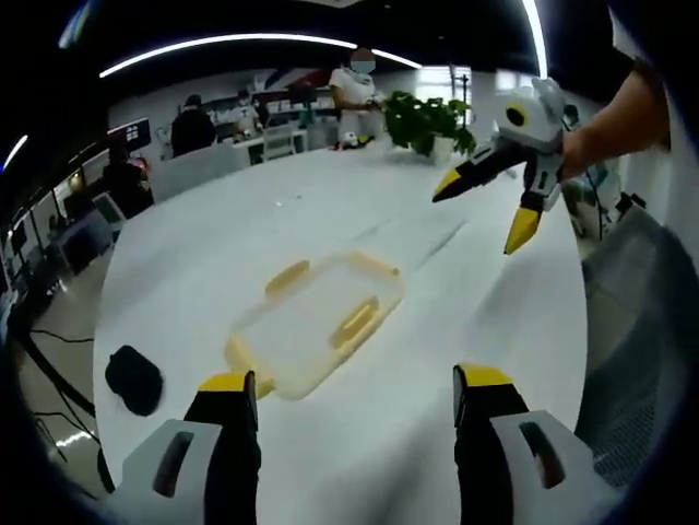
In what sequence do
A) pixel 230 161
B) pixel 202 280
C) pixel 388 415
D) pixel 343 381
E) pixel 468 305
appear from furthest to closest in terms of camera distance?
pixel 230 161
pixel 202 280
pixel 468 305
pixel 343 381
pixel 388 415

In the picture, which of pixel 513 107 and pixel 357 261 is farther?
pixel 357 261

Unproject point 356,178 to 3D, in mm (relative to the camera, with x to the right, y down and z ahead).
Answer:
(4, -233, 621)

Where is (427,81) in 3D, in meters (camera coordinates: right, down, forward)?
(1.700, -4.240, 4.023)

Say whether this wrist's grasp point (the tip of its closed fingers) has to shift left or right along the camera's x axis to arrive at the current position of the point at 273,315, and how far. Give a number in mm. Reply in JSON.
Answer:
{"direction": "left", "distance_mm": 83}

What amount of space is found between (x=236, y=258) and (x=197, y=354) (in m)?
0.169

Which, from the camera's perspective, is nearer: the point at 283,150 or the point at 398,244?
the point at 398,244

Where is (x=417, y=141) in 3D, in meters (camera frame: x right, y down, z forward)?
(0.229, -0.441, 0.746)

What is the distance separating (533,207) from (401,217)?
253 mm

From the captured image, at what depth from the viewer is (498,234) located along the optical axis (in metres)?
0.357

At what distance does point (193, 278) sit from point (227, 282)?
2.71 inches

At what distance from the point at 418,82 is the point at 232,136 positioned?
440.5 cm

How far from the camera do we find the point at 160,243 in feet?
1.231

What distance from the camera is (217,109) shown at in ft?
10.782

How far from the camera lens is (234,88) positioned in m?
3.267

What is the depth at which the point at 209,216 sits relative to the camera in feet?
1.531

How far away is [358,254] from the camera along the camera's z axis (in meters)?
0.301

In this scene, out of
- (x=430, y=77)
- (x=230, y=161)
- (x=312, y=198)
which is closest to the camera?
(x=312, y=198)

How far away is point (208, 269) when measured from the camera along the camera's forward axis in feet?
0.967

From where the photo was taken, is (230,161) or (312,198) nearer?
(312,198)

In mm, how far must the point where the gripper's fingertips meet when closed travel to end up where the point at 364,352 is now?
75

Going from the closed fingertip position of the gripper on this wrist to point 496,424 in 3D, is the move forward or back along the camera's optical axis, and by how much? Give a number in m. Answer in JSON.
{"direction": "back", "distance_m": 0.071}

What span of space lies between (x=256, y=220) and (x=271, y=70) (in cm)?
539.7

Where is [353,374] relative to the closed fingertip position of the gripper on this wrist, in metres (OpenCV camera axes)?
(0.001, 0.042, 0.051)

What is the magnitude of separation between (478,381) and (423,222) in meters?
0.336

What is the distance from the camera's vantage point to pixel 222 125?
3.498m

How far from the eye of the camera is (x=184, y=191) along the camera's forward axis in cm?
72.6
